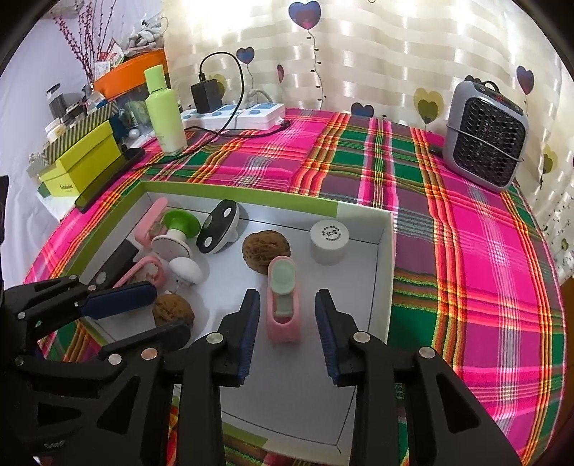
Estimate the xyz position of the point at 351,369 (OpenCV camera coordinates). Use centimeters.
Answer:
(2.3, 4.5, 6.6)

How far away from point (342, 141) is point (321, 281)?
0.716ft

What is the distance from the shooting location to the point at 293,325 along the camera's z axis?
4.29 inches

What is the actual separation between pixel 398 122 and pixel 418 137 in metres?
0.095

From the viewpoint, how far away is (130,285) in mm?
121

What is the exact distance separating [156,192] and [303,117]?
280 mm

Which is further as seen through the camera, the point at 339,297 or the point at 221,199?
the point at 221,199

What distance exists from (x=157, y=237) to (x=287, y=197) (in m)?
0.098

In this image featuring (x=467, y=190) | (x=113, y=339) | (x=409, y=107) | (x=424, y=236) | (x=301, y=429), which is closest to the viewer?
(x=301, y=429)

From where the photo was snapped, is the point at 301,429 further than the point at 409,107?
No

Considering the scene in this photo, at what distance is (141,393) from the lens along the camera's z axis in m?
0.045

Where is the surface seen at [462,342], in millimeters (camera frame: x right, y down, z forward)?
(120, 69, 101)

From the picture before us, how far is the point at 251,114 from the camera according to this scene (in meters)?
0.312

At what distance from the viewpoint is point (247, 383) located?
4.21 inches

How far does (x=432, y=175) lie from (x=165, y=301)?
11.65 inches

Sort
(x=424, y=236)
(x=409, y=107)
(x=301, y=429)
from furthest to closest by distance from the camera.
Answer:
(x=409, y=107) → (x=424, y=236) → (x=301, y=429)

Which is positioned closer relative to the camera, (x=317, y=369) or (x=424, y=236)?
(x=317, y=369)

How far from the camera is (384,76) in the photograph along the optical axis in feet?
0.975

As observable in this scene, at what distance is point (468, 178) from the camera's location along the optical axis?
208mm

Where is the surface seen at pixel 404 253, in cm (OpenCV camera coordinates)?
(9.2, 1.0, 15.3)

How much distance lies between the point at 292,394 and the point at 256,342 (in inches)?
1.52

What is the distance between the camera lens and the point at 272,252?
13.5cm

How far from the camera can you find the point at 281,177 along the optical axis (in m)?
0.223
